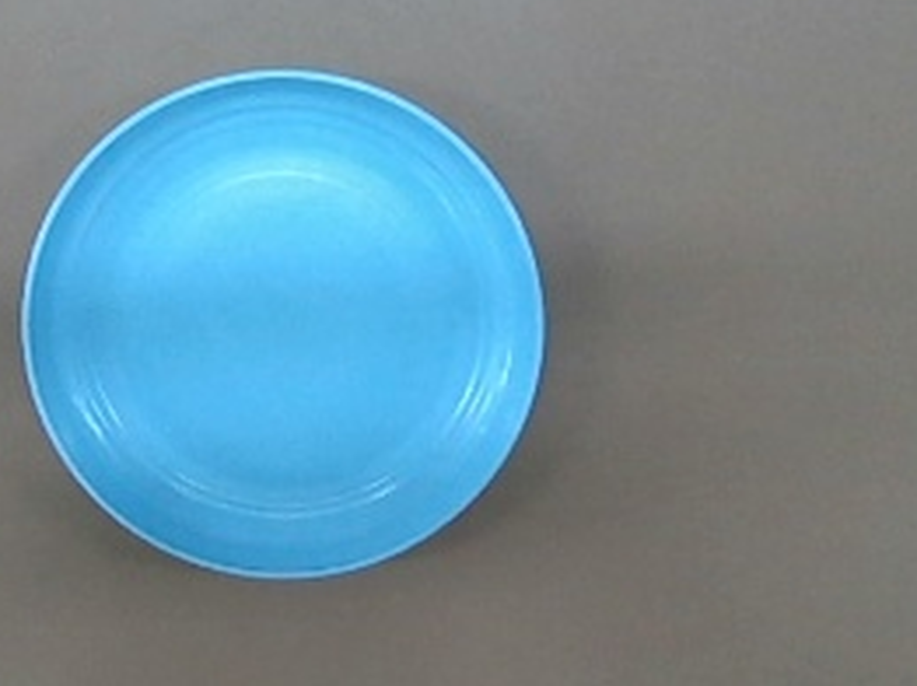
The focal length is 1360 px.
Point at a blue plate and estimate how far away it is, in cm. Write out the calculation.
Position in the image: (278, 323)
Endpoints: (22, 323), (540, 323)
Span in pixels = 540 - 22 = 518 px
Actual span ≈ 19.7 cm
Distance from the camera = focal length * actual span / span in pixels = 1360 * 19.7 / 518 = 51.7 cm
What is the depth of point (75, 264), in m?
0.523
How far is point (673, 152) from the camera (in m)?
0.530
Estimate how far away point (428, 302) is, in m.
0.533
